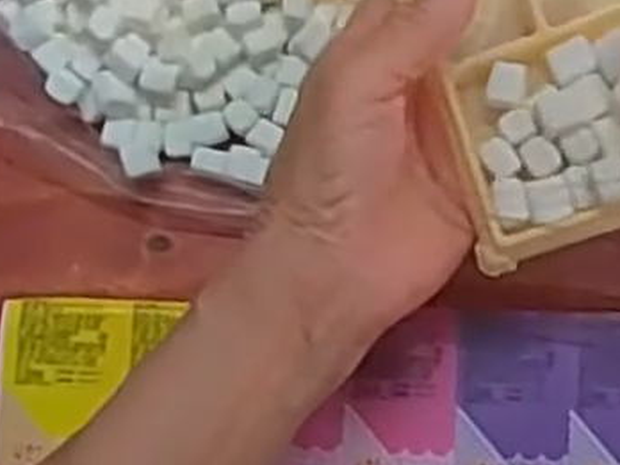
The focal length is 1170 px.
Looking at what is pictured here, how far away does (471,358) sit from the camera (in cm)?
41.9

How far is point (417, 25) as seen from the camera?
0.335 m

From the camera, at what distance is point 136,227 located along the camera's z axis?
1.433 ft

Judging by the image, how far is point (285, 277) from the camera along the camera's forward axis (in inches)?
13.00

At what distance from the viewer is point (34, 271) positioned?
437 mm

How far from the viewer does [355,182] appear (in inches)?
12.98

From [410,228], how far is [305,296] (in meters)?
0.038

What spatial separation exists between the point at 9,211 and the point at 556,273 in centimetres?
20.3

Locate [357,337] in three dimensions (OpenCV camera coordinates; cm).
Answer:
(1.4, 3.1, 34.4)

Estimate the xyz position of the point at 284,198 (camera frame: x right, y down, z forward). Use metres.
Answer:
(-0.007, -0.009, 0.330)

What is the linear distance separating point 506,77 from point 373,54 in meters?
0.055

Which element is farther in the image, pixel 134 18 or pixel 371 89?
pixel 134 18

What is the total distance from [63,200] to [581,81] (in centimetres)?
19.6

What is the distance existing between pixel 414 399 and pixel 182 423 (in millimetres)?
116

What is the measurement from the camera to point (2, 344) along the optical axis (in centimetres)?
42.4

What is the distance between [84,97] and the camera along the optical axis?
433mm

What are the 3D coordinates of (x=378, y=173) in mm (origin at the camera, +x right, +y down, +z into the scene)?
(20, -17, 334)

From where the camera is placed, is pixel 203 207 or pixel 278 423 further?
pixel 203 207

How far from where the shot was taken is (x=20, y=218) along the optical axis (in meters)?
0.442

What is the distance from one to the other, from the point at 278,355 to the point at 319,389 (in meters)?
0.020

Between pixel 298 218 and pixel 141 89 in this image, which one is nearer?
pixel 298 218
